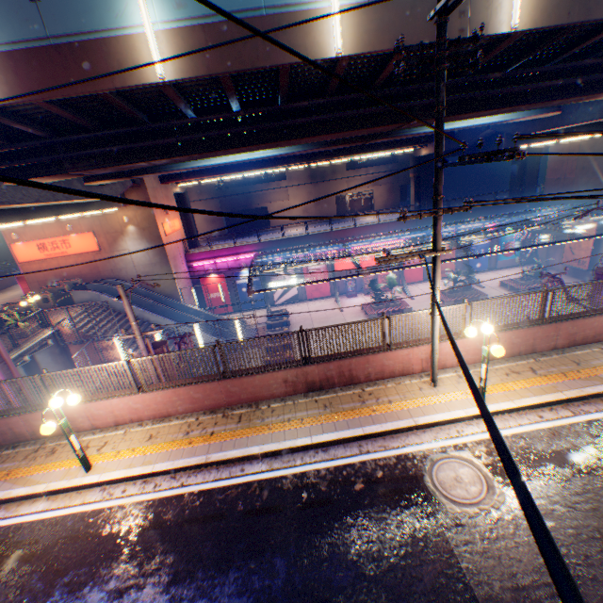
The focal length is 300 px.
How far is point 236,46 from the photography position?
8.20 metres

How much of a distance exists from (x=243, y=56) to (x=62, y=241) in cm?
2463

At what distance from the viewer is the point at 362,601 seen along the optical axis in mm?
4934

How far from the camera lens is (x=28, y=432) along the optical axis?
9.26 meters

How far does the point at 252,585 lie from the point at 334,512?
6.36 ft

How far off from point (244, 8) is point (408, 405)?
1156 cm

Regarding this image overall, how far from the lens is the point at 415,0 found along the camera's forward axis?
8172mm

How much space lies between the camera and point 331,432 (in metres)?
8.01

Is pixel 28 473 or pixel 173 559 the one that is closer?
pixel 173 559

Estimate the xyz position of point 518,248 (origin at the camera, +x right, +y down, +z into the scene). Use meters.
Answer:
(13.46, -3.30, 18.69)

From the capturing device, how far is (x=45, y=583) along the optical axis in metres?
5.84

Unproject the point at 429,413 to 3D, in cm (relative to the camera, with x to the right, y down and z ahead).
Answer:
(345, 302, 816)

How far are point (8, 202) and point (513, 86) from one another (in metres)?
20.7

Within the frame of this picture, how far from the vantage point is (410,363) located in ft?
31.3

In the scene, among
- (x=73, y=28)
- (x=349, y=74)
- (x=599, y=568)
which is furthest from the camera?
(x=349, y=74)

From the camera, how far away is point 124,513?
6961 millimetres

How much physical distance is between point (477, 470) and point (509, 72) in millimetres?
14218

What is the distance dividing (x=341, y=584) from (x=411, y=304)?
25.9 m

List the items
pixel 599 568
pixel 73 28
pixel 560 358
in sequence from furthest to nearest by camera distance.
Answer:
1. pixel 560 358
2. pixel 73 28
3. pixel 599 568

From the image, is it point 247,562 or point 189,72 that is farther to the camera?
point 189,72

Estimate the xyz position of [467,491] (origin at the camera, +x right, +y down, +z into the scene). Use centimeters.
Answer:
(349, 398, 632)

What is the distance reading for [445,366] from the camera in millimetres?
9695

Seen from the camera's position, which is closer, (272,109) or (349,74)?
(349,74)
